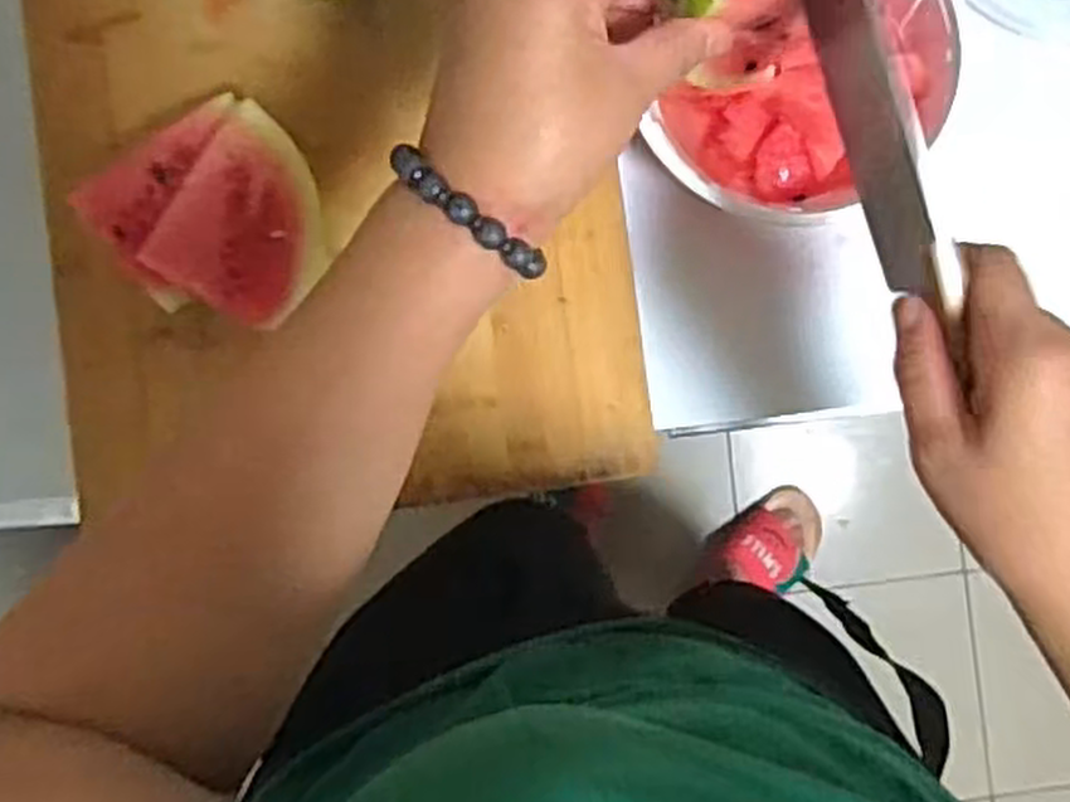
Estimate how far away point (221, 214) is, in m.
0.49
